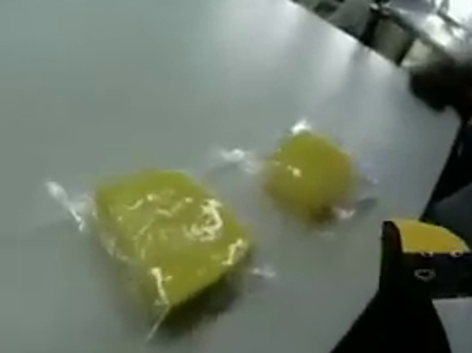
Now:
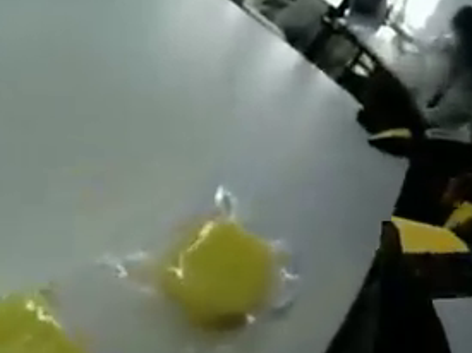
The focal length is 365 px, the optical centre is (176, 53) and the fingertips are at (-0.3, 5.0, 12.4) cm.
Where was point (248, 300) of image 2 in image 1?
[338, 194]
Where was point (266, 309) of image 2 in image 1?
[353, 203]
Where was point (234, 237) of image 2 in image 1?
[322, 140]
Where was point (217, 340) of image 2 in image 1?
[319, 227]
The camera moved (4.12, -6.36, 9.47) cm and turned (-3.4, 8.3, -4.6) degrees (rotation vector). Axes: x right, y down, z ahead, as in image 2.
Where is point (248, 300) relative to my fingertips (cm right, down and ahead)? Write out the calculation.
Match in image 1: (338, 194)
Lens distortion: too large to triangulate
Depth ≈ 20.2 cm
Right of the camera ≈ 4.8 cm
Down from the camera ≈ 16.8 cm
From the fingertips = (right, down, depth) - fingertips = (4.8, 16.8, 20.2) - (-0.3, 5.0, 12.4) = (5.1, 11.8, 7.8) cm
Between the fingers? no
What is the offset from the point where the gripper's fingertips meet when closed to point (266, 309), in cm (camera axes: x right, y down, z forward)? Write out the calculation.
Match in image 1: (353, 203)
Lens distortion: too large to triangulate
Depth ≈ 23.6 cm
Right of the camera ≈ 7.3 cm
Down from the camera ≈ 20.8 cm
From the fingertips = (right, down, depth) - fingertips = (7.3, 20.8, 23.6) - (-0.3, 5.0, 12.4) = (7.6, 15.8, 11.2) cm
Between the fingers? no
